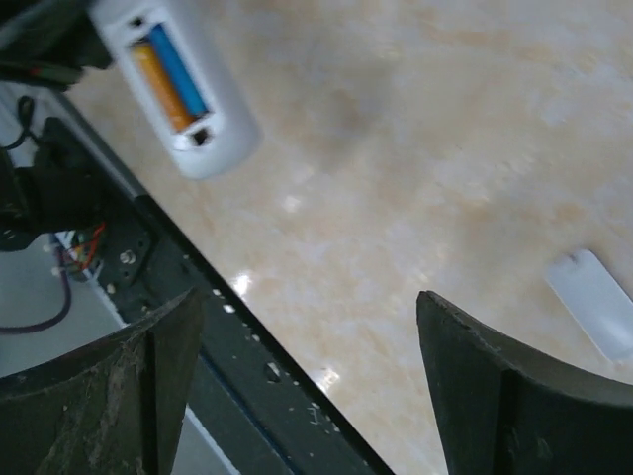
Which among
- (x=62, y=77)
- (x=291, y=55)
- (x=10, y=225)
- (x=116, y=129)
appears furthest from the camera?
(x=116, y=129)

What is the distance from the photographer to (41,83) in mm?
214

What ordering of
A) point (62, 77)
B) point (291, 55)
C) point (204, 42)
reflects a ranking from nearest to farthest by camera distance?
point (204, 42) → point (62, 77) → point (291, 55)

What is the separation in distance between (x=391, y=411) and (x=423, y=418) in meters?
0.024

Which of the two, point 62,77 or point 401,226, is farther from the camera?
point 401,226

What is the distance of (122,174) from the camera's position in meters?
0.417

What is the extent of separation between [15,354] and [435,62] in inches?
25.03

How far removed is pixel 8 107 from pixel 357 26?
45.2 cm

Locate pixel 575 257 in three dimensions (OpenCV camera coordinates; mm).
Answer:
(141, 11, 230)

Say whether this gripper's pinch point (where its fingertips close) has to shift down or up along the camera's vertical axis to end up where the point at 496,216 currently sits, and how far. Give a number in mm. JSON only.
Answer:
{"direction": "up", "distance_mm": 34}

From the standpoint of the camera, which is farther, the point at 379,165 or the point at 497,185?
the point at 379,165

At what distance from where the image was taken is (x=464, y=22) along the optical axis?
243 millimetres

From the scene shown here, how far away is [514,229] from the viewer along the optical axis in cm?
24.4

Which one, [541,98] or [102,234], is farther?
[102,234]

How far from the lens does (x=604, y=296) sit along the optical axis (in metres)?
0.225

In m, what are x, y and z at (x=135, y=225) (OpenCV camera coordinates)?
(-0.168, -0.011, 0.399)

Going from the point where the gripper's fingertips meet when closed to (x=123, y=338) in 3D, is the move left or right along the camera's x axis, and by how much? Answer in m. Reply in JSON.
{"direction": "left", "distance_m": 0.042}

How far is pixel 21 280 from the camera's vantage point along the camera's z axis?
53.7 centimetres

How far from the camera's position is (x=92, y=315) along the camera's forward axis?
0.466m

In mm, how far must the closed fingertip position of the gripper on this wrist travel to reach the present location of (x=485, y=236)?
148

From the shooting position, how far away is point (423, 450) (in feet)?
0.956

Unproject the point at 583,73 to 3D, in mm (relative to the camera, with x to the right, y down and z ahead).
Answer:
(137, -84, 217)

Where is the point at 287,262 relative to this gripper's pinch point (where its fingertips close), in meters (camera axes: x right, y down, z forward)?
(-0.020, -0.002, 0.180)

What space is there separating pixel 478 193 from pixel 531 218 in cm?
3.2

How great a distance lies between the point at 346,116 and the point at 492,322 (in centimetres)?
16.1

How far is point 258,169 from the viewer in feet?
1.088

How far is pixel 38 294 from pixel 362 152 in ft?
1.495
